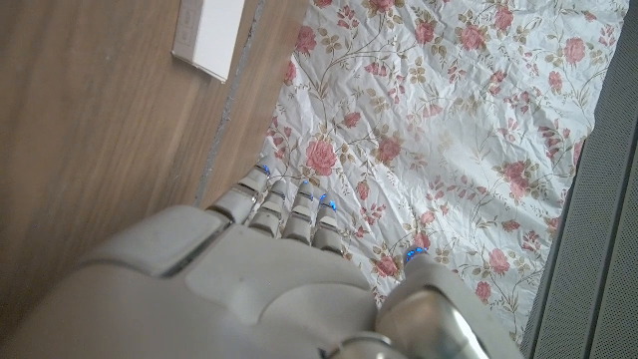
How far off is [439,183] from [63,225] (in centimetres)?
63.9

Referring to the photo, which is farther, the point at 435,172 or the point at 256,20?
the point at 435,172

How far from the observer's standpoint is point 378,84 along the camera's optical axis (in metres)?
0.550

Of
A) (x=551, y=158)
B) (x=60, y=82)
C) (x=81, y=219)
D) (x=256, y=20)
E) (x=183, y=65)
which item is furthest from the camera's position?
(x=551, y=158)

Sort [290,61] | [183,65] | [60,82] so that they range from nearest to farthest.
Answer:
1. [60,82]
2. [183,65]
3. [290,61]

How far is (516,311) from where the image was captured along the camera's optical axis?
1.998 feet

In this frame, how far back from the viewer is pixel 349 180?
55.6cm

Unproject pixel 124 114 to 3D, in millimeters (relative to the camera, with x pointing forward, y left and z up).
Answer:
(134, 119, 40)

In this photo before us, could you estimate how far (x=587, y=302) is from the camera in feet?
3.388

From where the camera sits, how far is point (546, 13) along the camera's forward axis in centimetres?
58.3

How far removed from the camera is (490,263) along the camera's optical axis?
59.4 cm

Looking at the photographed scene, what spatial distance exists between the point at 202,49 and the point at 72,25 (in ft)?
0.248

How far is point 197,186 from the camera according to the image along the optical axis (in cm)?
26.1

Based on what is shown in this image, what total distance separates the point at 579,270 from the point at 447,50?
50.66 inches

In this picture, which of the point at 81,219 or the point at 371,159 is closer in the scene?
the point at 81,219

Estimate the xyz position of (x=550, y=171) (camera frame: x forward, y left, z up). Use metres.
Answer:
(0.600, -0.611, 0.040)

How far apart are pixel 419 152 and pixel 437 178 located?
0.080 metres

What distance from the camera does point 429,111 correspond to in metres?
0.568

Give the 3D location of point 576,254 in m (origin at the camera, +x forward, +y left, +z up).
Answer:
(1.123, -1.274, -0.314)

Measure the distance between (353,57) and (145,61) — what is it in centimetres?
49.7

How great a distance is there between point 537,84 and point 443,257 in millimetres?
482

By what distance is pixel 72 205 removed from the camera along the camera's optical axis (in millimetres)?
120

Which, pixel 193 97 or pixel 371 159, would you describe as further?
pixel 371 159
